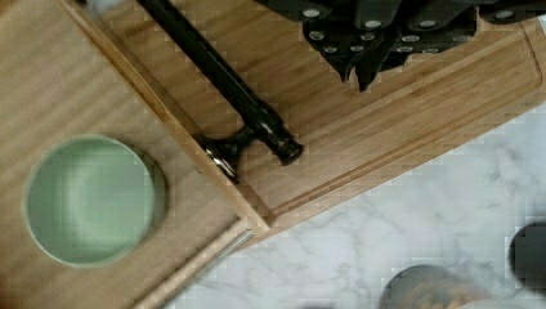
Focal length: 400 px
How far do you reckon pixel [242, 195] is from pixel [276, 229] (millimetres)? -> 99mm
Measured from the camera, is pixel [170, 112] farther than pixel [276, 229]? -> no
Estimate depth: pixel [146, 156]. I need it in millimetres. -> 355mm
